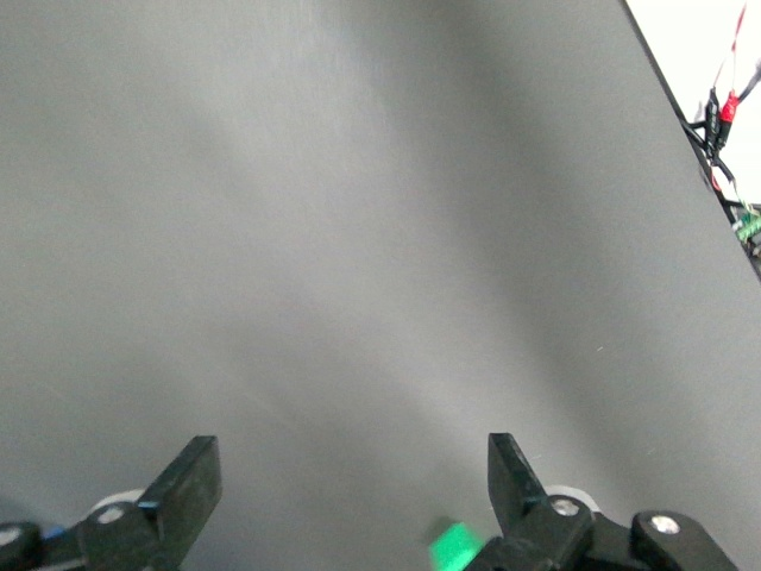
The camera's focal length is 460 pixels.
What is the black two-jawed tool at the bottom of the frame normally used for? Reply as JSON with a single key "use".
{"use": "gripping and holding objects"}
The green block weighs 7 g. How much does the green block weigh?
The green block weighs 7 g.
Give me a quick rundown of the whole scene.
A wrist camera looks down at a mostly empty, smooth grey surface with soft light and shadow across it. Two black gripper fingers with screws come in from the bottom, and a bright green block is partly visible beside the right one. In the top right corner, past the edge of the surface, there are red and black wires against a white background.
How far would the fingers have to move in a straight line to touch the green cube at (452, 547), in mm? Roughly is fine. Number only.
311
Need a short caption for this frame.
Open gripper over grey surface, green block nearby
